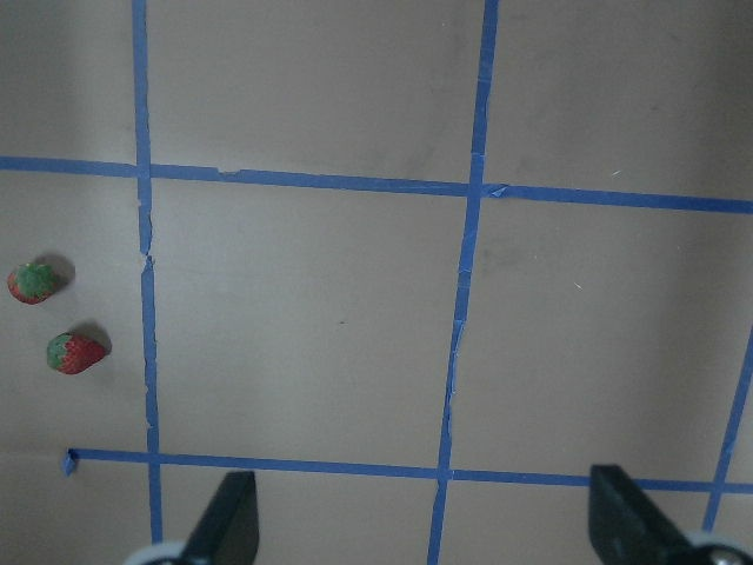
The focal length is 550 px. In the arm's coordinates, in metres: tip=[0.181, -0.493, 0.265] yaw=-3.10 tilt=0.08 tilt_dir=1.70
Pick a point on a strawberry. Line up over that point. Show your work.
Strawberry: pixel (72, 352)
Where the gripper would land: (395, 297)
Error right in the picture ≈ -0.239 m
Error up in the picture ≈ -0.031 m
Picture right, in the arm's axes = (cos(yaw), sin(yaw)) = (cos(-3.10), sin(-3.10)) = (-0.999, -0.042)
Picture up, in the arm's axes = (-sin(yaw), cos(yaw)) = (0.042, -0.999)
Move = error right × picture right + error up × picture up = -0.239 × (-0.999, -0.042) + (-0.031) × (0.042, -0.999) = (0.237, 0.041) m
Goal = tip + move = (0.181, -0.493) + (0.237, 0.041) = (0.418, -0.452) m
Distance to move = √(0.237² + 0.041²) = 0.241 m
Lined up already (within 0.02 m)? 0.241 ≥ 0.02, so no
